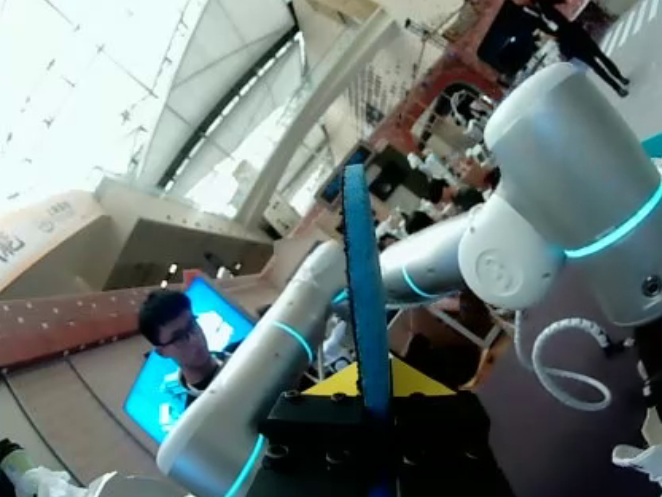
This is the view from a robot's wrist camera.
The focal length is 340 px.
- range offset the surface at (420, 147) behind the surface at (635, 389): 602 cm.
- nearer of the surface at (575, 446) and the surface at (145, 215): The surface at (575, 446).
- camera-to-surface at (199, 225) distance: 699 cm.
